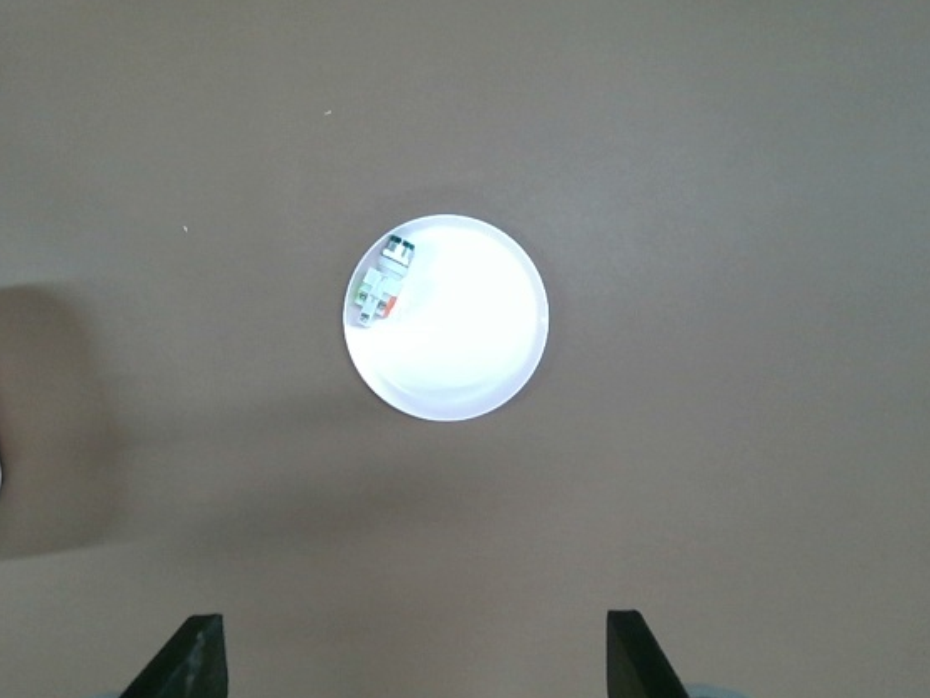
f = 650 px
gripper-frame vertical shift to the plate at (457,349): up: 4.6 cm
forward distance from the fingertips along the approach axis to the plate: 44.5 cm
lateral correction for the plate: right: 1.4 cm
